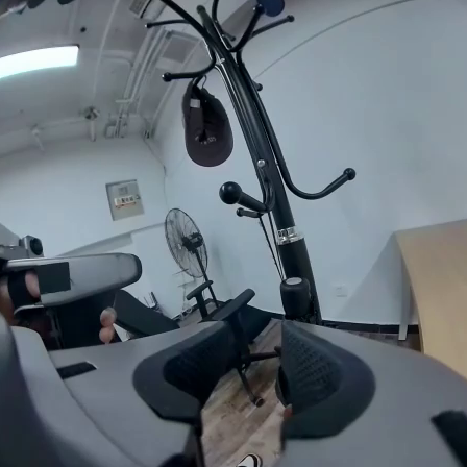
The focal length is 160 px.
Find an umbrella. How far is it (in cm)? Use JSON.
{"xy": [296, 298], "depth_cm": 19.3}
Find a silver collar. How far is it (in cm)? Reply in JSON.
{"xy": [286, 236], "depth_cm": 24.5}
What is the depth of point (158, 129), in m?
2.04
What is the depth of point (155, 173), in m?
2.22
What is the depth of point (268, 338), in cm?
130.7
